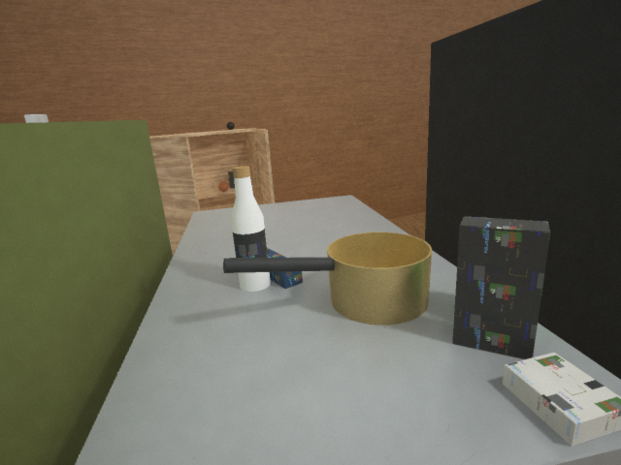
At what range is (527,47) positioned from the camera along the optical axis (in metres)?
0.909

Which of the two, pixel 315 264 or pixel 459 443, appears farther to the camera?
pixel 315 264

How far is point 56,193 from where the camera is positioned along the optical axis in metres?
0.603

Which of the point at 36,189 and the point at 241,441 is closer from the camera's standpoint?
the point at 241,441

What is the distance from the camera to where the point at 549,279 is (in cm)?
92.6

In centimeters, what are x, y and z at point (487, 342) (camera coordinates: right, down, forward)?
(23.2, 14.4, 48.6)

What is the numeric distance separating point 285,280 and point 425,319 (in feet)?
0.856

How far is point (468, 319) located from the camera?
488 millimetres

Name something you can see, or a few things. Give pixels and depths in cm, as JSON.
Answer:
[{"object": "pot", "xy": [361, 285], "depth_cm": 55.3}, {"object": "bottle", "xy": [248, 230], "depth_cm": 66.7}, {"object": "box", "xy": [565, 397], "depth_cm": 37.1}]

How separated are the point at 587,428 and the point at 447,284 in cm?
34.3

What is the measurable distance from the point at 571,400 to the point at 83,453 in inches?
19.44

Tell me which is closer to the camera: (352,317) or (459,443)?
(459,443)

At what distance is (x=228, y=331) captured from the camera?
57.7cm

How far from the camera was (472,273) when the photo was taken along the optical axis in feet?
1.535

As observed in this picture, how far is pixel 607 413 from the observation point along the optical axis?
13.78 inches

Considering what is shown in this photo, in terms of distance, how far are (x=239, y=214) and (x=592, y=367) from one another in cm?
55.2

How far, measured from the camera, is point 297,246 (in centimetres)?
92.5

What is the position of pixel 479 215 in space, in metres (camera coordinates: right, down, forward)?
(0.538, -0.054, 1.177)
